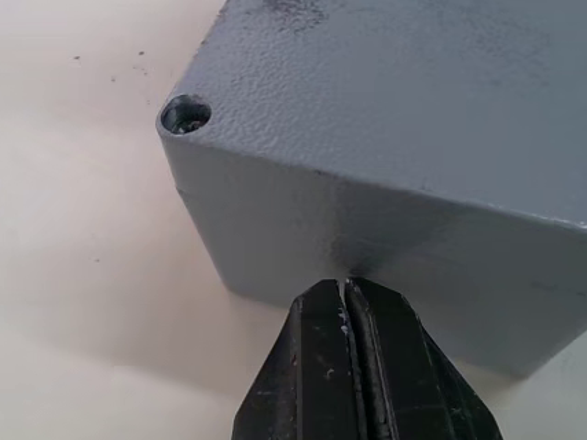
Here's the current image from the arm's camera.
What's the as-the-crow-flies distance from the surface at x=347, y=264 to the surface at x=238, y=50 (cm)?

approximately 3.9 centimeters

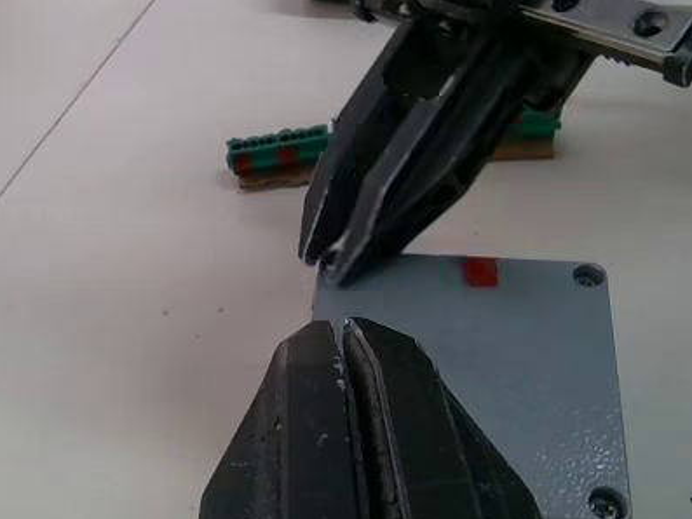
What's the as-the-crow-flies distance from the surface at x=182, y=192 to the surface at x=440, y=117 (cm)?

approximately 15.3 centimeters

